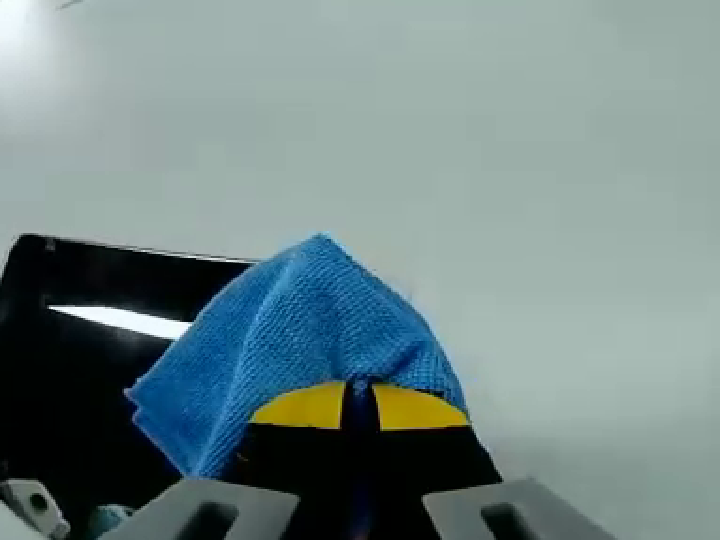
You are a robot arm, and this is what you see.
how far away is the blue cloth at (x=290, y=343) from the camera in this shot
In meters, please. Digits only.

0.113

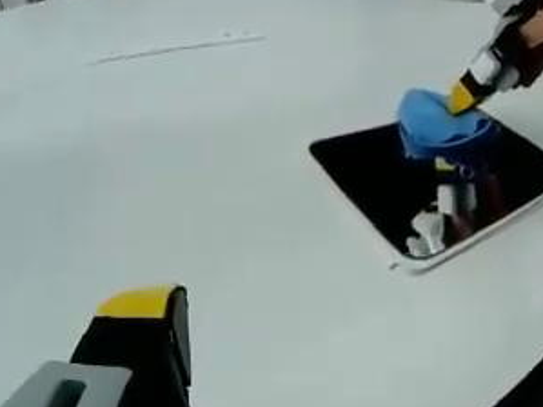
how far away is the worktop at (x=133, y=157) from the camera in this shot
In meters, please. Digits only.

0.372

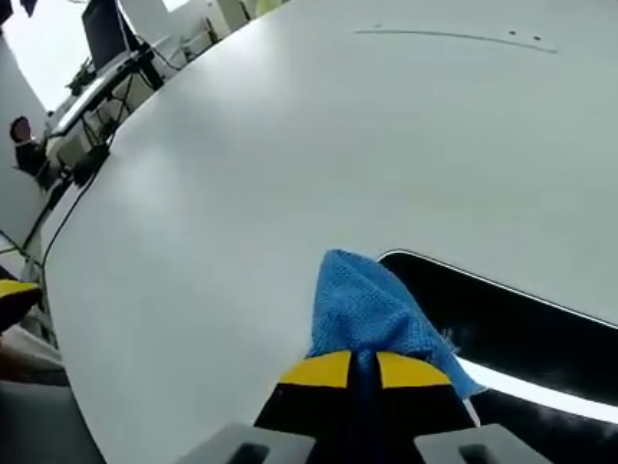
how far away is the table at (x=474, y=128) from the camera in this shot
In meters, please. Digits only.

0.192

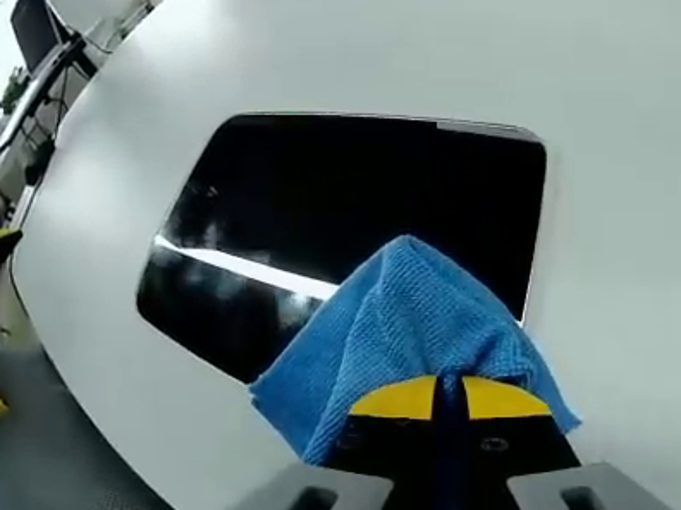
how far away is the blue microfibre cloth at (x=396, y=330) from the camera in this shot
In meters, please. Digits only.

0.114

